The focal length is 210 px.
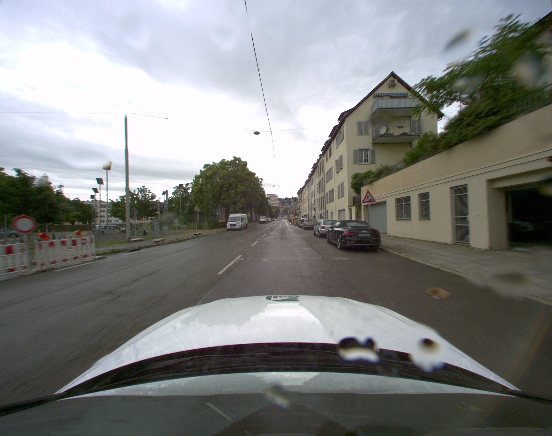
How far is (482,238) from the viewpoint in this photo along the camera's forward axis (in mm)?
7729

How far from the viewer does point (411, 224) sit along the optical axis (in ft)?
39.3

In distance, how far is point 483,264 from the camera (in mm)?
5909

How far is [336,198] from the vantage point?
29110 millimetres

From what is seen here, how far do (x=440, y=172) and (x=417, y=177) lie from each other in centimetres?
174

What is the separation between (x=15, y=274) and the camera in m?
6.51

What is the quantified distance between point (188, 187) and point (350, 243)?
7389cm

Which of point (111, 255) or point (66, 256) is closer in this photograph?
point (66, 256)

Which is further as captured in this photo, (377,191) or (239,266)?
(377,191)

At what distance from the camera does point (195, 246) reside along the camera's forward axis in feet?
40.6

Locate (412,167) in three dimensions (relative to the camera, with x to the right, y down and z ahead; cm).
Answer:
(757, -278, 1180)

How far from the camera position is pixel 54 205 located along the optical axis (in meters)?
15.1

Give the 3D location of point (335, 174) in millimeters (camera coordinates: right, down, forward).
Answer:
(7917, -5946, 29162)

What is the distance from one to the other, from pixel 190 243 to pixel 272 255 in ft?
26.2

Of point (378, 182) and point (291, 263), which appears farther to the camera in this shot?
point (378, 182)

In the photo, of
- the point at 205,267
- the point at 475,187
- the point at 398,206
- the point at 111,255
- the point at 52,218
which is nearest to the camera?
the point at 205,267

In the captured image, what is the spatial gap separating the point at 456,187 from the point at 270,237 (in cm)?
1143

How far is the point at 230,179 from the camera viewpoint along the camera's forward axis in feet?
113

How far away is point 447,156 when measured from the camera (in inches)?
363

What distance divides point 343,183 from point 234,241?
16761 millimetres

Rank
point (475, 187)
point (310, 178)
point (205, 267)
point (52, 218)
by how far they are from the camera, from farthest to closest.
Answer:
point (310, 178) > point (52, 218) > point (475, 187) > point (205, 267)

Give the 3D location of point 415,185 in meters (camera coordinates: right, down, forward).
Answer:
(7.59, -1.76, 11.58)

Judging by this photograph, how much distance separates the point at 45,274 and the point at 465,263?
526 inches
